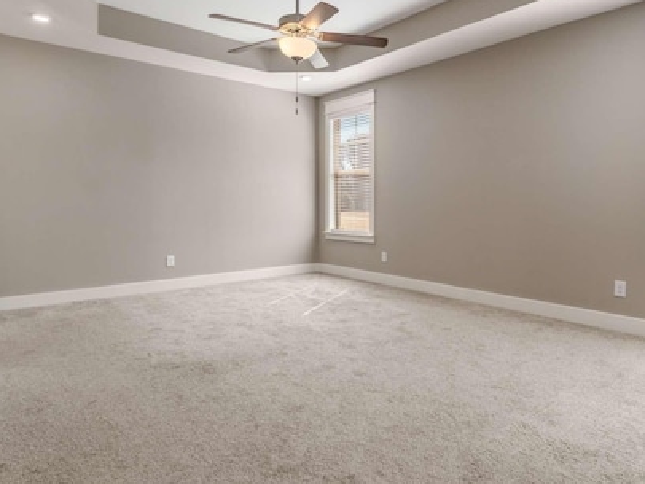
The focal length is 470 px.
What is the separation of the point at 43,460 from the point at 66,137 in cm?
377

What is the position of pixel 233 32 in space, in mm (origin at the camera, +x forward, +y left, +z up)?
(5140, 970, 2319)

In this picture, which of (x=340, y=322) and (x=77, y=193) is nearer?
(x=340, y=322)

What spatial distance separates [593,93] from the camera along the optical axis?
3.67m

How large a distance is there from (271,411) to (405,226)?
11.4 ft

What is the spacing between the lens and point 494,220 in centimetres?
456

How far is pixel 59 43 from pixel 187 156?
5.44ft

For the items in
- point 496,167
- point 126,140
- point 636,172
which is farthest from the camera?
point 126,140

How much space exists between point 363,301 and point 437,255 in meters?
1.00

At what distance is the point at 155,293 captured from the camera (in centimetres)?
548

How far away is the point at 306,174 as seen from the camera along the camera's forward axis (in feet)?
22.2

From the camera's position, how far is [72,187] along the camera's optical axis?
199 inches

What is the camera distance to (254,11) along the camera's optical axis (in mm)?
4567

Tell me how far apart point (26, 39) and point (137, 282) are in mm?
2662

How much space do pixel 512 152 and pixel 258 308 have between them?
288 cm

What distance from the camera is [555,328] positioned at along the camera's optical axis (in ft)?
12.4

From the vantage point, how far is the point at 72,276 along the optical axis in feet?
16.8

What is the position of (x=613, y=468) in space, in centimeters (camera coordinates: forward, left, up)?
(183, -115, -89)

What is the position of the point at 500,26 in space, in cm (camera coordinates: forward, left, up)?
(394, -160, 193)

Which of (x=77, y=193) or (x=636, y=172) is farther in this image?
(x=77, y=193)

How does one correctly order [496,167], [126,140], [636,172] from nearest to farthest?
1. [636,172]
2. [496,167]
3. [126,140]

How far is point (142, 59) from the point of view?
17.2 feet

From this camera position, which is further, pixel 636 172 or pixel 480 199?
pixel 480 199
